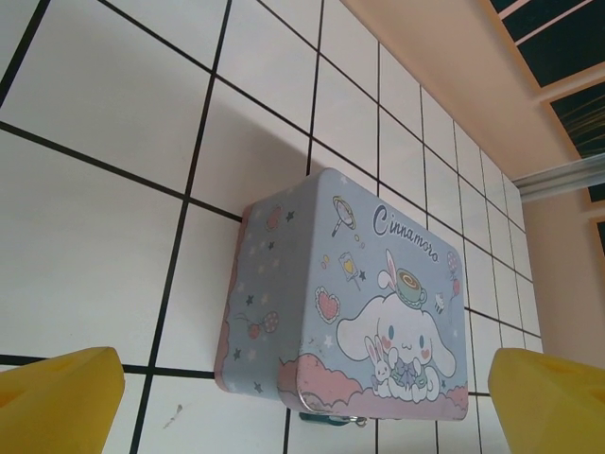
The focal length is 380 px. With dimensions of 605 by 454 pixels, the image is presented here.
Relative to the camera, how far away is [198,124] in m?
0.249

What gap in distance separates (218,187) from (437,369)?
0.190 m

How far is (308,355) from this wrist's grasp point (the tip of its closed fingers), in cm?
8.4

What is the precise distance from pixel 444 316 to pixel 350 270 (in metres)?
0.108

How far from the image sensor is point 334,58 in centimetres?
38.4

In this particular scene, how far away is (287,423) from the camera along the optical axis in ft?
0.810

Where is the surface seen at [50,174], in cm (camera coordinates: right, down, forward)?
(-12.3, -2.7, 18.1)

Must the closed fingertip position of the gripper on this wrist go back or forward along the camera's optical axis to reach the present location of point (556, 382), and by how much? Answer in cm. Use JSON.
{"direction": "back", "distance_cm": 2.2}

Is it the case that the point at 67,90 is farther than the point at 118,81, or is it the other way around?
the point at 118,81

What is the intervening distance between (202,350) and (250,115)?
0.172m

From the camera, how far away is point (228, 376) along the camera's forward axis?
8.19 inches

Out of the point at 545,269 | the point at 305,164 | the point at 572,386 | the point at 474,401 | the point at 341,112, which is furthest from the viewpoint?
the point at 545,269

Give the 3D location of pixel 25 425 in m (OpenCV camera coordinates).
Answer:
(-0.047, 0.034, 0.064)

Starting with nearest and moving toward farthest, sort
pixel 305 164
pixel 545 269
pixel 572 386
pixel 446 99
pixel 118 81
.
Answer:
pixel 572 386, pixel 118 81, pixel 305 164, pixel 446 99, pixel 545 269

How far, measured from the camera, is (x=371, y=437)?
0.985 feet

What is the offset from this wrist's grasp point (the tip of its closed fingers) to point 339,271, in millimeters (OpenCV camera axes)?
(20, -11, 107)

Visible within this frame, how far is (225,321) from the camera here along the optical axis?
228 millimetres

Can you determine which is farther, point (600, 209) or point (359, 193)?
point (600, 209)

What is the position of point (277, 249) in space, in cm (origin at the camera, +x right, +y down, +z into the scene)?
(-1.3, 1.1, 21.4)

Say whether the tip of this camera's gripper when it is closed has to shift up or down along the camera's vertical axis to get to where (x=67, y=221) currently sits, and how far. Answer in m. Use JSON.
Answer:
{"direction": "up", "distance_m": 0.038}

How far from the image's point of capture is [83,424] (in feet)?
0.260

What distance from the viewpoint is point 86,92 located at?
202 millimetres

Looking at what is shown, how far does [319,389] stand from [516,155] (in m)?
0.727

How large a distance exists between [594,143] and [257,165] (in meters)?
0.702

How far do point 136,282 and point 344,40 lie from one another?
34.2 cm

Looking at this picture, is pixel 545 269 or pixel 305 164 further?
pixel 545 269

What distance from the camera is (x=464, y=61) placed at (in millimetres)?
530
